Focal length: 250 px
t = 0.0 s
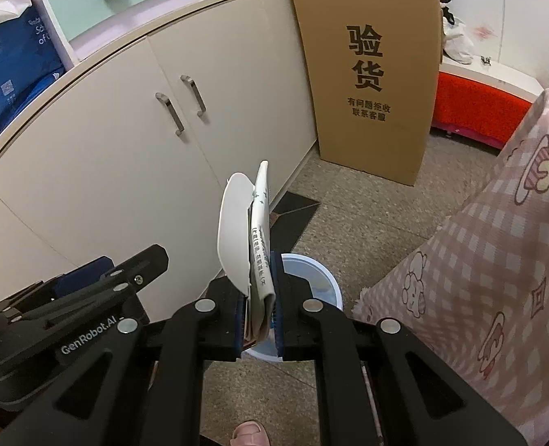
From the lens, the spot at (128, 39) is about 28.2 cm away.
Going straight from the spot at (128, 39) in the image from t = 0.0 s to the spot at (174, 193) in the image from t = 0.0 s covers 33.5 cm.
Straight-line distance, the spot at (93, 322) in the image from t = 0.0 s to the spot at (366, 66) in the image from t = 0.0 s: 81.8 cm.
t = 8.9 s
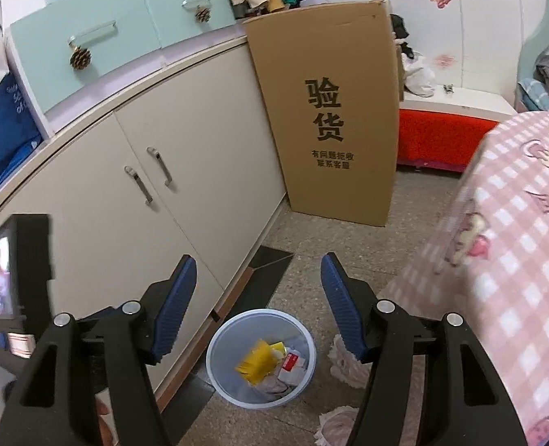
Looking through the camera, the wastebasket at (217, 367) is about 51.9 cm away.
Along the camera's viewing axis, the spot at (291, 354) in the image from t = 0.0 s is 7.1 cm out.
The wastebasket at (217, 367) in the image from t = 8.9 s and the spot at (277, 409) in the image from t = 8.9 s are 26.0 cm apart.
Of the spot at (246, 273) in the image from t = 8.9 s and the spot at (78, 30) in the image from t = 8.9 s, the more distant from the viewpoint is the spot at (246, 273) in the image from t = 8.9 s.
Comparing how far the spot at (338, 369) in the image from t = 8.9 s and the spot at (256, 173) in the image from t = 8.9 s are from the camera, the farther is the spot at (256, 173) in the image from t = 8.9 s.
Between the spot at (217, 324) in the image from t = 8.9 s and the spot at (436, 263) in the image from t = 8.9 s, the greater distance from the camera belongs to the spot at (217, 324) in the image from t = 8.9 s.
